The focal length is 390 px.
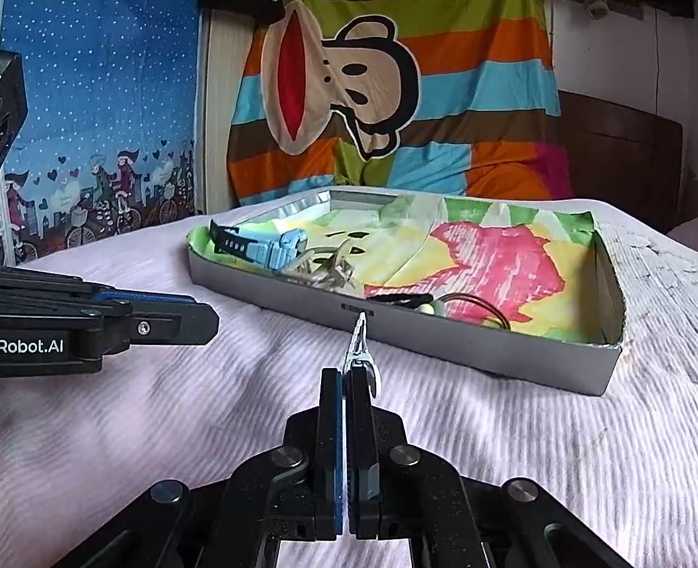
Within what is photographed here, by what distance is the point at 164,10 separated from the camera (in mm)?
882

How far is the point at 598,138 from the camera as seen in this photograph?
50.54 inches

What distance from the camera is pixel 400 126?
140.3cm

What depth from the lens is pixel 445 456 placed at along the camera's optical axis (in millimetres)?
165

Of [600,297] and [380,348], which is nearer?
[380,348]

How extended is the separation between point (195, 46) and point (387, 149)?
81.0cm

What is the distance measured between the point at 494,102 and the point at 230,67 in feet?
3.421

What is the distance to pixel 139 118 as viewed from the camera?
0.940 meters

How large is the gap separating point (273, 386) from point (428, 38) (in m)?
1.624

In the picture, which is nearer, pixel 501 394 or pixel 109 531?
pixel 109 531

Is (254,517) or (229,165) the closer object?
(254,517)

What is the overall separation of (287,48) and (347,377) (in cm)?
160.5

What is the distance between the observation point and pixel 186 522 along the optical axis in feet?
0.196

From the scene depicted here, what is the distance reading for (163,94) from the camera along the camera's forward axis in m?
0.998

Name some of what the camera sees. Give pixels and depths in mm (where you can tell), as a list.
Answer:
- blue dotted hanging (51, 46): 597 mm
- silver hair clip (356, 344)

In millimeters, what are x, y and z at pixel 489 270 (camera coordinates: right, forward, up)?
(132, 345, 12)

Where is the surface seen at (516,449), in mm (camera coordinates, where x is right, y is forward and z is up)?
(80, 159, -79)

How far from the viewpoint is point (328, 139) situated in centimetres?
133.2
